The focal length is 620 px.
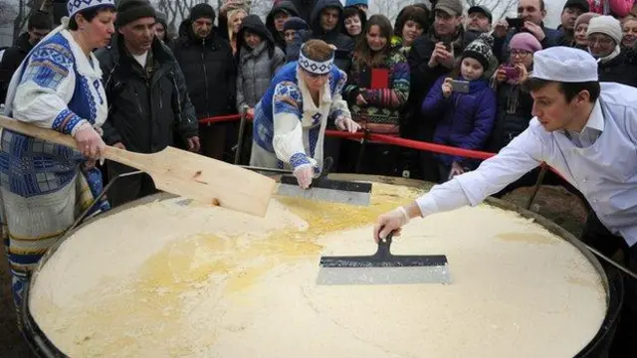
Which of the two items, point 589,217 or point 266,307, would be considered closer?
point 266,307

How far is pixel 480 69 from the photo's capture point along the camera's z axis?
4.02 m

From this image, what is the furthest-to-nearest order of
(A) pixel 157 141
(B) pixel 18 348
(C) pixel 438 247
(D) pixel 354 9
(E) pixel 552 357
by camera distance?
(D) pixel 354 9 > (A) pixel 157 141 > (B) pixel 18 348 > (C) pixel 438 247 > (E) pixel 552 357

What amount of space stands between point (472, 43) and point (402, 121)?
0.76m

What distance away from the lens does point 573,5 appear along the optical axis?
15.0ft

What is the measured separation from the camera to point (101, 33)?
2.80 m

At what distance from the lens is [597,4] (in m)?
4.64

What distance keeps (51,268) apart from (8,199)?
678mm

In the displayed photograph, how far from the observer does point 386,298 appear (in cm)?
213

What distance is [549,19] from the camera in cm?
500

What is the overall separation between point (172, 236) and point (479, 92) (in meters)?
2.30

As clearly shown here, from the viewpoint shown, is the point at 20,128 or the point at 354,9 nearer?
the point at 20,128

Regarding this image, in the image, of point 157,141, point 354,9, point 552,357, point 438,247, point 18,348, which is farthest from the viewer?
point 354,9

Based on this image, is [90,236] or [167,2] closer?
[90,236]

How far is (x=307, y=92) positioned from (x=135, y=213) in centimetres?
103

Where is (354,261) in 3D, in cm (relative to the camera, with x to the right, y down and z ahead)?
(14, 31, 231)

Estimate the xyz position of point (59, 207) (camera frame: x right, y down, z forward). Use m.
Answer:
(-1.20, 0.13, 2.86)

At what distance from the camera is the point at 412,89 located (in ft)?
14.7

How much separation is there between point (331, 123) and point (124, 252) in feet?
7.09

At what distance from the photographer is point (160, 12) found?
17.0ft

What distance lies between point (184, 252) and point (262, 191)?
0.40 meters

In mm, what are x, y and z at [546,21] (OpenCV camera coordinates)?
(1842, -1272, 5004)

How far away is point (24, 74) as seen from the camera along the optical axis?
8.74ft
